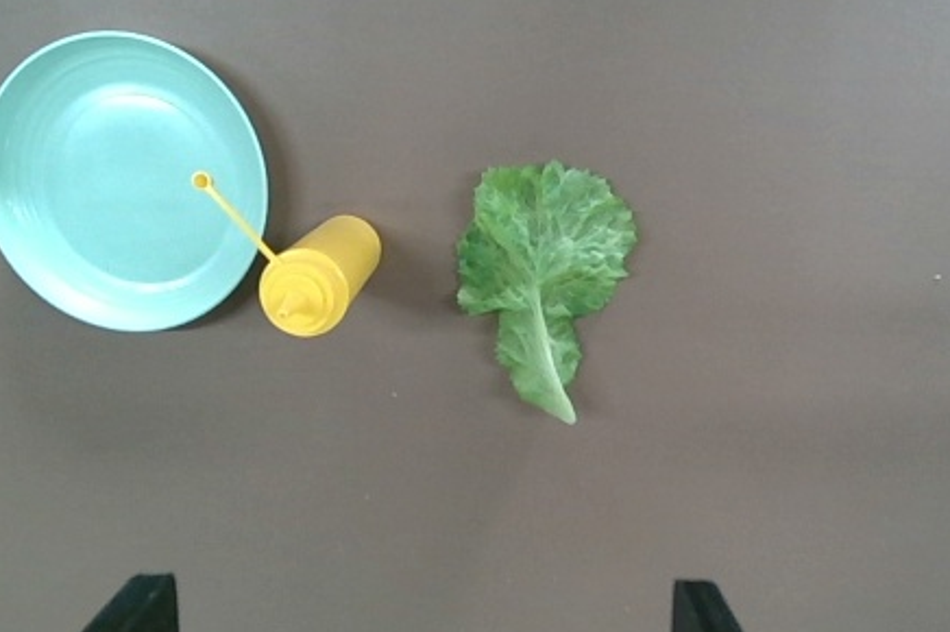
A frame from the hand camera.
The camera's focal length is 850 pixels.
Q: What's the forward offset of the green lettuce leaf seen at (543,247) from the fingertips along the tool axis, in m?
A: 0.399 m
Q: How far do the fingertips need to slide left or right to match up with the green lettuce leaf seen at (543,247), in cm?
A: Right 5.0 cm
